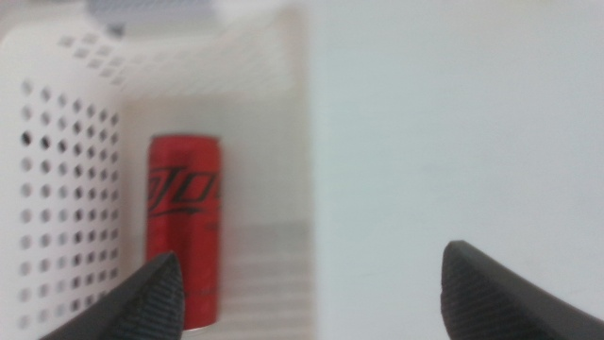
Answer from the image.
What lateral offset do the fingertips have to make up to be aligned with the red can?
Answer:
left by 8.9cm
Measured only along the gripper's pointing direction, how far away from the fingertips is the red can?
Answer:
17.3cm
